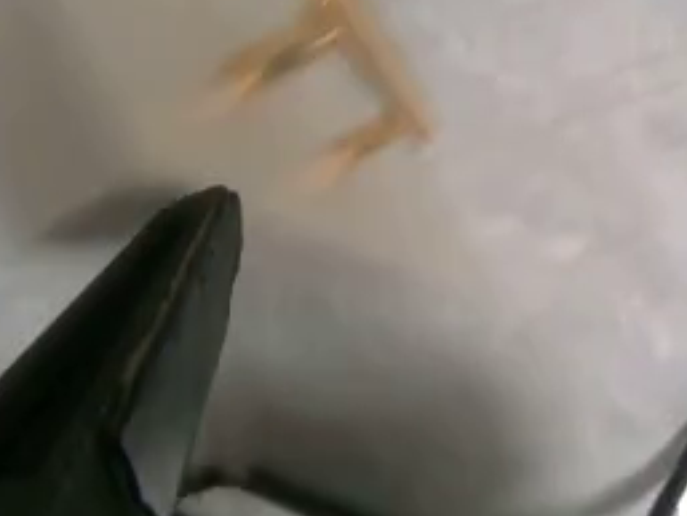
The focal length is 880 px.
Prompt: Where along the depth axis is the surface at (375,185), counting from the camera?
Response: Approx. 86.9 cm

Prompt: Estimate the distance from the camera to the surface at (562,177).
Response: Approx. 82.9 cm

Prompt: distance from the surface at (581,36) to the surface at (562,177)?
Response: Approx. 14.1 cm

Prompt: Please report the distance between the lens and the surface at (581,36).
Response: Approx. 82.9 cm

